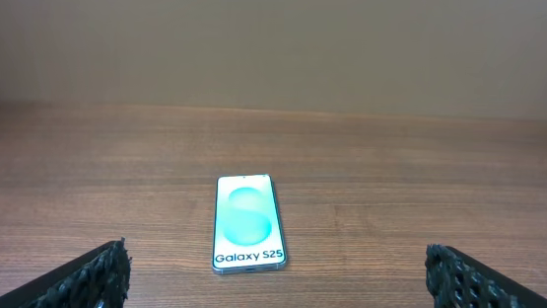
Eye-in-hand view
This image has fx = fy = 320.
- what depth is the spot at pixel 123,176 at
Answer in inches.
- 16.9 inches.
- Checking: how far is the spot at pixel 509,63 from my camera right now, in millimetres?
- 575 millimetres.
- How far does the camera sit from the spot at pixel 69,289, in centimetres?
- 7.2 centimetres.
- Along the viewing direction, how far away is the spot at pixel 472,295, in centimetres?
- 7.6 centimetres.
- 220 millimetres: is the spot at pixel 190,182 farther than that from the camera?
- Yes.
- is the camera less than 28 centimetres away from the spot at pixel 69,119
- No.
